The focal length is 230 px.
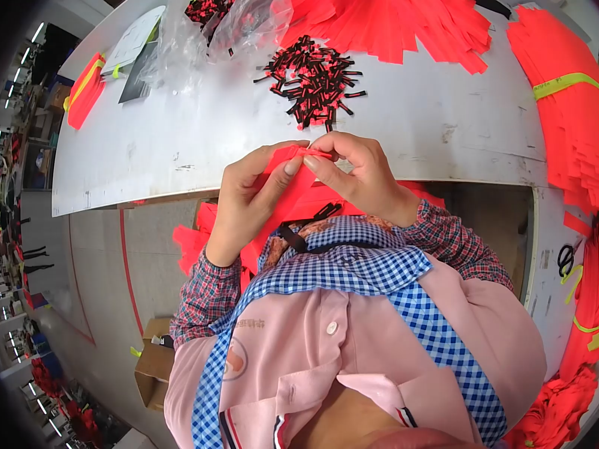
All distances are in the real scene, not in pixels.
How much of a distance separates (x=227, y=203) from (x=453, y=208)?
104.6 cm

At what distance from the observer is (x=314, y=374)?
0.422 ft

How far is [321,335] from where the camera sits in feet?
0.577

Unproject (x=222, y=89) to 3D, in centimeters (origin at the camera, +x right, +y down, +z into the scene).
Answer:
(-20.8, -34.9, 49.9)

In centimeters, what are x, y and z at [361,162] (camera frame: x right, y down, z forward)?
(6.0, -6.0, 21.2)

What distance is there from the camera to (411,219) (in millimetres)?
254

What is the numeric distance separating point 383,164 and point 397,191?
0.136 ft

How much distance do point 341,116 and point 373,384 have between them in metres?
0.482

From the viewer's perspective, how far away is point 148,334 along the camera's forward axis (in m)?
1.242

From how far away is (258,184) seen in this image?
0.770 feet

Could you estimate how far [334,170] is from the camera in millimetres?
220

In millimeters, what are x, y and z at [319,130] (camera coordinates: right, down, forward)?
(41, -201, 463)

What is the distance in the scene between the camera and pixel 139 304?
1.471 m

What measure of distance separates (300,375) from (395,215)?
7.89 inches

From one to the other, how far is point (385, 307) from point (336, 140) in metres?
0.164

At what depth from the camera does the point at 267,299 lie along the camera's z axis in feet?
0.689

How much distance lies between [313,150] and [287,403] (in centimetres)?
21.8

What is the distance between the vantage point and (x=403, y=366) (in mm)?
132
